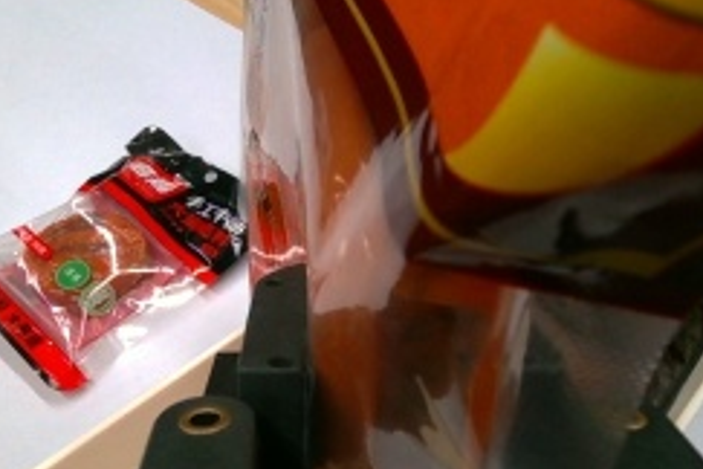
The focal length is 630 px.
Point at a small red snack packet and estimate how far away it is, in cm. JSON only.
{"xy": [117, 256], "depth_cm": 32.5}
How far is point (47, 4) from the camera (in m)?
0.549
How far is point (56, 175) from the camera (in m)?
0.396
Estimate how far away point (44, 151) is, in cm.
41.0
